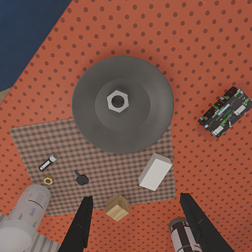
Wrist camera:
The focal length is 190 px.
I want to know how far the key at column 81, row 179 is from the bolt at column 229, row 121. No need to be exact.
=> Approx. 35 cm.
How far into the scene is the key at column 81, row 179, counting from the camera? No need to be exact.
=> Approx. 46 cm.
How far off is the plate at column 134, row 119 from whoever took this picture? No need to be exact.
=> Approx. 40 cm.
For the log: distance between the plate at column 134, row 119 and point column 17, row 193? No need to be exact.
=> Approx. 35 cm.
